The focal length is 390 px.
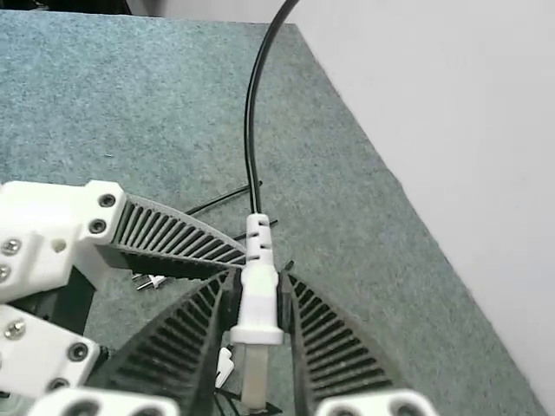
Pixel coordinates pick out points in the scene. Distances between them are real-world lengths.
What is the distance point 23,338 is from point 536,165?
1.621 feet

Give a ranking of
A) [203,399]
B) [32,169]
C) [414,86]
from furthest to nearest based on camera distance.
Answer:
[414,86], [32,169], [203,399]

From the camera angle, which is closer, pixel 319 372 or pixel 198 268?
pixel 319 372

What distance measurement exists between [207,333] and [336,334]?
3.3 cm

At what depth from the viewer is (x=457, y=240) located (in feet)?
1.788

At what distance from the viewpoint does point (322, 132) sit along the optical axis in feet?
2.011

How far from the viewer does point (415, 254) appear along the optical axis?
0.544 m

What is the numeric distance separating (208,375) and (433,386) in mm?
424

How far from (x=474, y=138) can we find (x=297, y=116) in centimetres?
25.5

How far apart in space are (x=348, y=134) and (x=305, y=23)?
0.255 m

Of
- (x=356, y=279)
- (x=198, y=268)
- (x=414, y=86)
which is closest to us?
(x=198, y=268)

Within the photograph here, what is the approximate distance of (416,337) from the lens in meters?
0.470

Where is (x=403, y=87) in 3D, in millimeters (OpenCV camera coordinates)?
(172, -177, 575)

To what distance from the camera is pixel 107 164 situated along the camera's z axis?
450 mm

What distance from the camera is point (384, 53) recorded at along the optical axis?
593mm

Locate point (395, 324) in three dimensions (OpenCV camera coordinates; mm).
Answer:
(130, 139, 469)

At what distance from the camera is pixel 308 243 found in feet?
1.602

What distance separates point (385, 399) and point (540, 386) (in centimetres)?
53.1

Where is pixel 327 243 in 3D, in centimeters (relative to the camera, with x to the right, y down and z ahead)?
(5.2, 4.4, 49.9)

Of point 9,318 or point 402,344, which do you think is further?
point 402,344

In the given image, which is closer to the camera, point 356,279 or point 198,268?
point 198,268

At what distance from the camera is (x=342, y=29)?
656 mm

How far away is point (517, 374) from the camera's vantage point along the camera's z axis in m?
0.491
